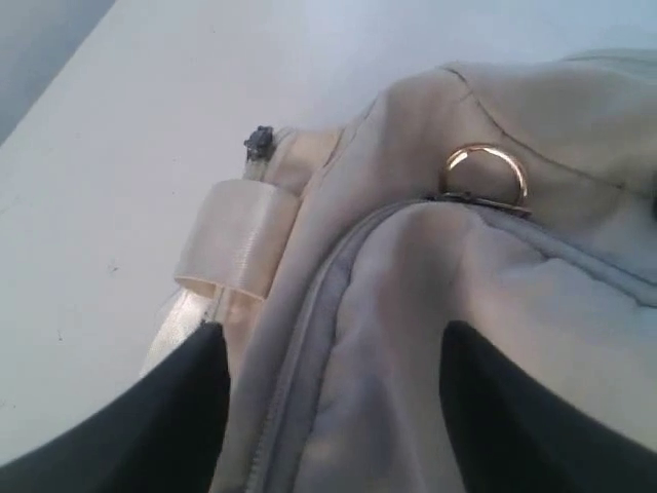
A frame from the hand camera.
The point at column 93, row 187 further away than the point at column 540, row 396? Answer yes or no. yes
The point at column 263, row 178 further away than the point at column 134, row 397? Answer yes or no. yes
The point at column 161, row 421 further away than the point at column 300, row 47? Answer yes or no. no
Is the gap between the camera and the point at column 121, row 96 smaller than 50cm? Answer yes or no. yes
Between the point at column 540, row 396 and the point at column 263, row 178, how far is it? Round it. 11cm
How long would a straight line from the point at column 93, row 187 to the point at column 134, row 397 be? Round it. 28cm
